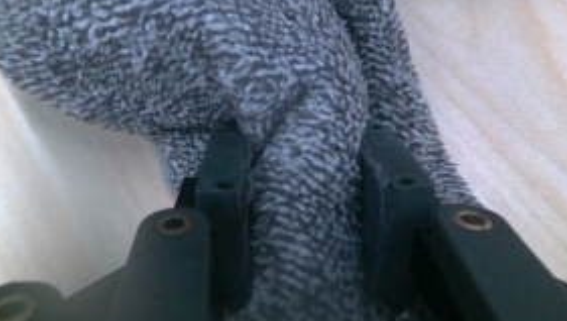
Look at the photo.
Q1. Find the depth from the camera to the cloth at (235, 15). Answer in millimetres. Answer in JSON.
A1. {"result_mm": 84}

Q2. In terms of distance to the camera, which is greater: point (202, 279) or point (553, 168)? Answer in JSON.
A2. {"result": "point (553, 168)"}

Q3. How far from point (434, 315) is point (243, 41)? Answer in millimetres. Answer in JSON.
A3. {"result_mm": 57}

